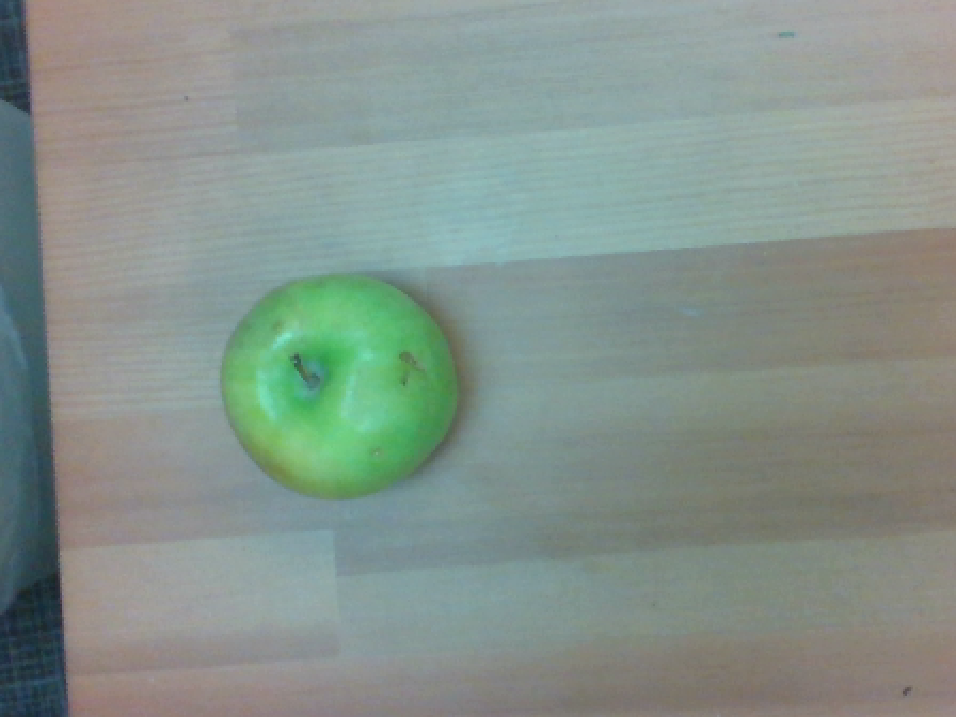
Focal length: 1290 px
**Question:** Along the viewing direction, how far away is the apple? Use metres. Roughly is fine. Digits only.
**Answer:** 0.40

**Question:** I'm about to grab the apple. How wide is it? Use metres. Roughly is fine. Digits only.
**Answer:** 0.07

